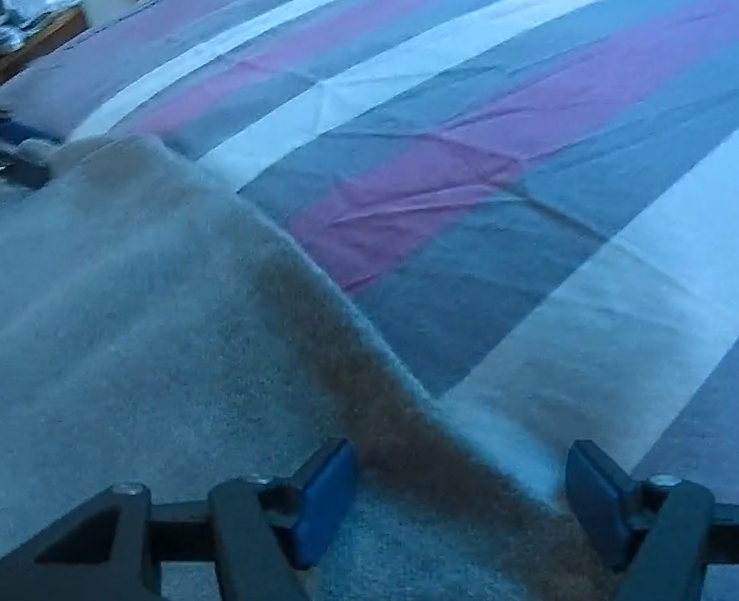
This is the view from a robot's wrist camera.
As far as I can tell, the spot at pixel (286, 445) is 144 mm from the camera.
The camera is separated from the spot at pixel (196, 278) by 191 mm.
Between the spot at pixel (127, 282) and the spot at pixel (434, 360), the more distant from the lens is the spot at pixel (127, 282).
